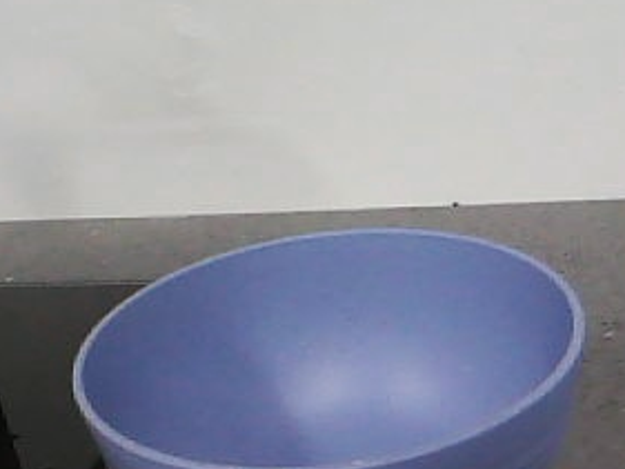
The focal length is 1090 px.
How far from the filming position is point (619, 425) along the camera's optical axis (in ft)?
1.262

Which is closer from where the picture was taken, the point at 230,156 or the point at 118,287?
the point at 118,287

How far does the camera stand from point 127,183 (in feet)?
2.099

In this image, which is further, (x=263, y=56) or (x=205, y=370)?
(x=263, y=56)

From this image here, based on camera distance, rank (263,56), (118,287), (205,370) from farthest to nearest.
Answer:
(263,56)
(118,287)
(205,370)

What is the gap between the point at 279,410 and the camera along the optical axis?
0.388 m

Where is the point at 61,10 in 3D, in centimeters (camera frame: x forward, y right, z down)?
(60.3, -13.5, -12.1)

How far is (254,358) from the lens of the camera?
1.277 feet

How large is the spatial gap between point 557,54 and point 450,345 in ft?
0.811

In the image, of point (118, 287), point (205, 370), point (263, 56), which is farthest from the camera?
point (263, 56)

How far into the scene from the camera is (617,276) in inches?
19.36

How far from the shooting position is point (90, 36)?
0.606 metres

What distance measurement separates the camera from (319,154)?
2.000 feet

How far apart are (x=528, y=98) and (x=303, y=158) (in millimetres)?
127

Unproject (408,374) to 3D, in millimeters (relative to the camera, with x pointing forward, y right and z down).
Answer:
(378, 34, 49)

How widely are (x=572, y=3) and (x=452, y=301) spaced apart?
24.3 centimetres

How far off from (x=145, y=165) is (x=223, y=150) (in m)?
0.048

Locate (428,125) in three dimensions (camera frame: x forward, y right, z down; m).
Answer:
(0.590, 0.063, -0.059)

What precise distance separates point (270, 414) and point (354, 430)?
3.1cm

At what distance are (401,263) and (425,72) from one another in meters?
0.222

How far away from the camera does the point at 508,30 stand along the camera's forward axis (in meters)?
0.561

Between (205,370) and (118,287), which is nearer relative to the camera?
(205,370)

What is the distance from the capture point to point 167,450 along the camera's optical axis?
14.31 inches
